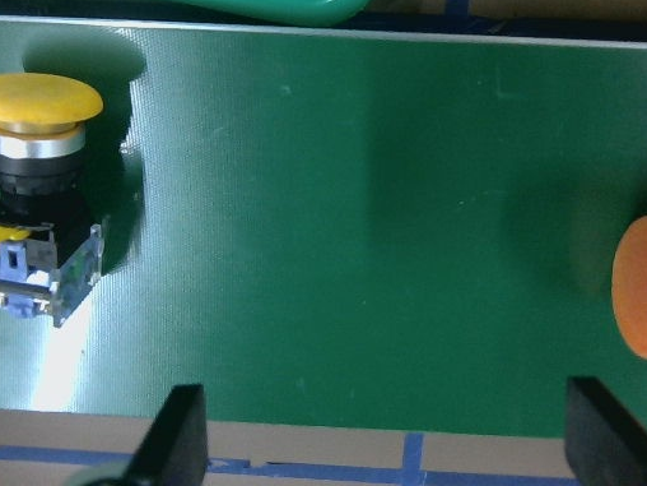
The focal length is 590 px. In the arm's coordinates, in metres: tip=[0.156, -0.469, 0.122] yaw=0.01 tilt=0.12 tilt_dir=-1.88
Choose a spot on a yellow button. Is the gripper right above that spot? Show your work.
Yellow button: pixel (5, 97)
Going straight down, the gripper lands at: (375, 304)
Offset right in the image ≈ -0.111 m
Offset up in the image ≈ 0.079 m
Image right, in the arm's axes = (cos(yaw), sin(yaw)) = (cos(0.01), sin(0.01)) = (1.000, 0.010)
Image up, in the arm's axes = (-sin(yaw), cos(yaw)) = (-0.010, 1.000)
Move = offset right · image right + offset up · image up = -0.111 · (1.000, 0.010) + 0.079 · (-0.010, 1.000) = (-0.112, 0.078) m
Goal = tip + move = (0.156, -0.469) + (-0.112, 0.078) = (0.044, -0.391) m
Distance to move = √((-0.112)² + 0.078²) = 0.136 m
Lined up (within 0.02 m)? 0.136 ≥ 0.02, so no
